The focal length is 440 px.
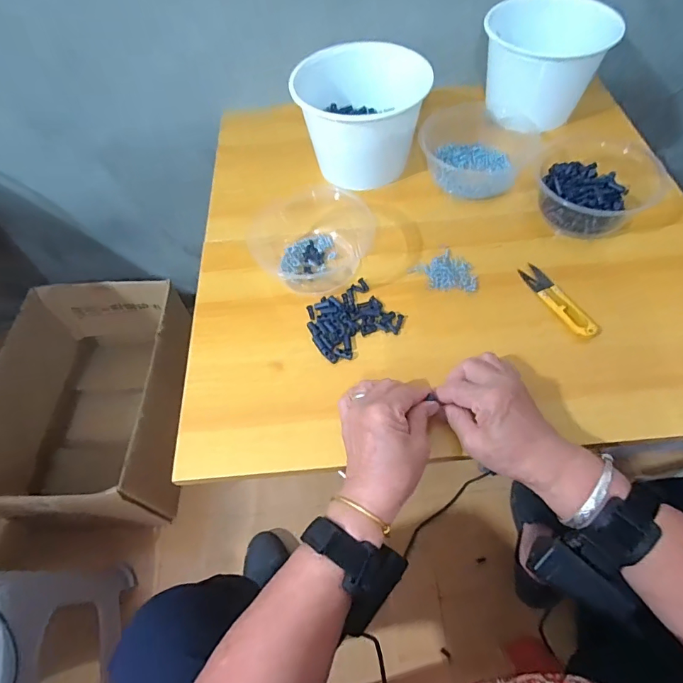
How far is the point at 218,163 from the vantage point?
0.620 meters

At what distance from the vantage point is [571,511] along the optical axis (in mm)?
319

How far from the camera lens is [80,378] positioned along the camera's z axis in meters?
0.945

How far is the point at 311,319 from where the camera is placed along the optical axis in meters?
0.462

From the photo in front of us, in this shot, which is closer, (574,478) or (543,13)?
(574,478)

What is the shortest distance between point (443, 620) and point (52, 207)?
3.222 ft

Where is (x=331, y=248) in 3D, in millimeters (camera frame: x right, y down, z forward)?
(-11, -107, 507)

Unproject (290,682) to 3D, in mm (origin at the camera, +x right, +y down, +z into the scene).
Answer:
(-30, 205, 265)

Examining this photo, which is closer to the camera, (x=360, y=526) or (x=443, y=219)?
(x=360, y=526)

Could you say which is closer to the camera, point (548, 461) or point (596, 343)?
point (548, 461)

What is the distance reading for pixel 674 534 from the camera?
0.294 meters

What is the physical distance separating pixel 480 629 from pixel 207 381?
0.586m

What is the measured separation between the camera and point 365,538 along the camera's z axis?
311 millimetres

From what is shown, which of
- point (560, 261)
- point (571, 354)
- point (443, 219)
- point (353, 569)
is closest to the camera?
point (353, 569)

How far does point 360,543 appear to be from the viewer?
0.309m

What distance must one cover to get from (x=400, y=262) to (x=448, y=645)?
23.68 inches

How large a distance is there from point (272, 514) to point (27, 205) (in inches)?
28.22

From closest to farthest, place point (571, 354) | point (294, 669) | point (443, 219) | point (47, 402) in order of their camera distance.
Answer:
point (294, 669)
point (571, 354)
point (443, 219)
point (47, 402)

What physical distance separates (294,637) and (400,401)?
0.573 ft

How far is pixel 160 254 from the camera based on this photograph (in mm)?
891

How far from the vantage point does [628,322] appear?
438 millimetres

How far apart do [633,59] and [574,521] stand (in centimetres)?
64.8

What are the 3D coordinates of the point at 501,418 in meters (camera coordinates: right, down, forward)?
(0.123, 0.059, 0.339)
